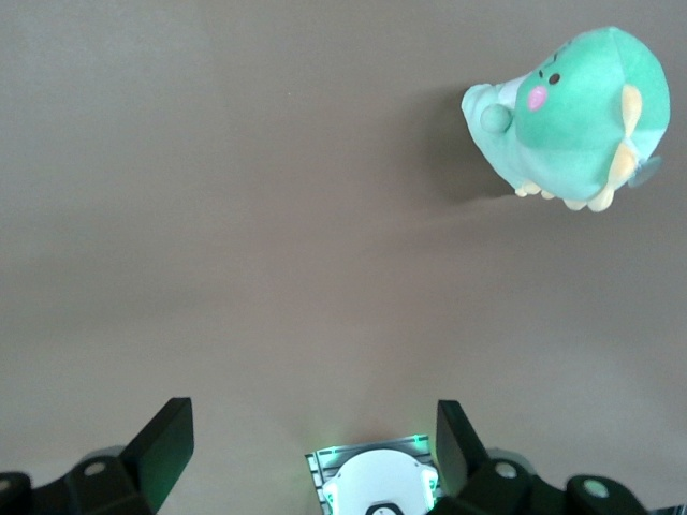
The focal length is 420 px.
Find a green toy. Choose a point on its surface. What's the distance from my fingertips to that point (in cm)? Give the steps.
Where the fingertips would meet: pixel (318, 410), depth ≈ 16.4 cm
Green toy: pixel (571, 131), depth ≈ 30.2 cm
Ahead = object depth - fingertip depth = 30.2 - 16.4 = 13.8 cm
Right of the fingertips ≈ 17.6 cm
Down from the fingertips ≈ -15.3 cm
Distance = √(ahead² + right² + down²) = √(13.8² + 17.6² + (-15.3)²) = 27.1 cm
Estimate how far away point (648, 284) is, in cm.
55.8
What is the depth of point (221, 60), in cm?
42.4
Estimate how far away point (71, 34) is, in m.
0.409
